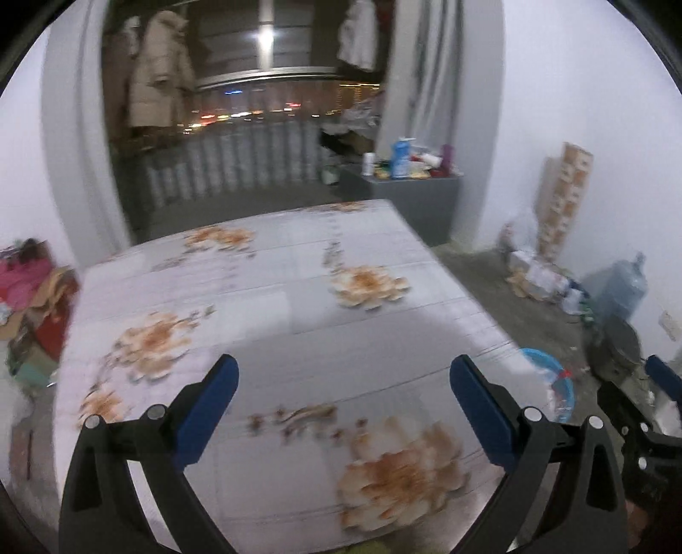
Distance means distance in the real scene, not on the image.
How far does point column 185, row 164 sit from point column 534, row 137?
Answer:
Straight line: 2.63 m.
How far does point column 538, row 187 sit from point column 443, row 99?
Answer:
Straight line: 0.80 m.
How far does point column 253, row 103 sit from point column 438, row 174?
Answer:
Straight line: 1.69 m.
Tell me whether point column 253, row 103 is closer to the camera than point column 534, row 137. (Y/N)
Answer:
N
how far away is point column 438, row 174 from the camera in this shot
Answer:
1.15 m.
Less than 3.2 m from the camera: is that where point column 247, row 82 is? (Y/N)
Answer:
Y
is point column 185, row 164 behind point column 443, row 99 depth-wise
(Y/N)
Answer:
Y
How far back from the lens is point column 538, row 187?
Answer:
1.22 m or so.
